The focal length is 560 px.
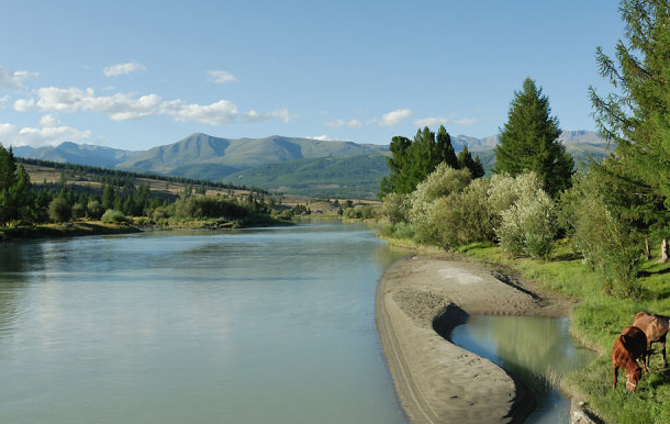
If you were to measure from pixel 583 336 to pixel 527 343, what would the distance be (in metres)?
2.29

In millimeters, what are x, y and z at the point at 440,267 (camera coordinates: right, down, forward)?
(8808, 4597, 46113)

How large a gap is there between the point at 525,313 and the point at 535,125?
4314 centimetres

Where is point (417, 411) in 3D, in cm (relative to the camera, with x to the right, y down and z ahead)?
(238, 571, 1594)

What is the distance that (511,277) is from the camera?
4054 cm

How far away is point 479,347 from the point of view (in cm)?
2355

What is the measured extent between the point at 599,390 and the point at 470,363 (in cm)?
418

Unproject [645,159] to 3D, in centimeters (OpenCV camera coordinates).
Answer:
(1466, -246, 2614)

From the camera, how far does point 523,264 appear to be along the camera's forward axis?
45948mm

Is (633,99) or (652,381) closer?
(652,381)

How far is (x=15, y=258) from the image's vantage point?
220 ft

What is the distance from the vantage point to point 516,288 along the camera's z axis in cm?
3452

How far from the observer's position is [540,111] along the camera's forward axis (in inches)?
2661

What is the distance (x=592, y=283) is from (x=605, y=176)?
660 cm

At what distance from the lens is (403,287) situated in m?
37.8

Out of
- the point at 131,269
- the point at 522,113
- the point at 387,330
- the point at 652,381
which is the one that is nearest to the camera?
the point at 652,381

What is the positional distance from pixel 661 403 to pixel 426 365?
7.20 meters

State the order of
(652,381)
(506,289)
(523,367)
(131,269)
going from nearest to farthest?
1. (652,381)
2. (523,367)
3. (506,289)
4. (131,269)

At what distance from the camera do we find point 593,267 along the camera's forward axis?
111ft

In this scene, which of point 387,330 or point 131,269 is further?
point 131,269

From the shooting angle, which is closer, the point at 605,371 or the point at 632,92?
the point at 605,371

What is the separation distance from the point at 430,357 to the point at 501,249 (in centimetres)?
3278

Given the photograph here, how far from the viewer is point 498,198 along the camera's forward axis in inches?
2147
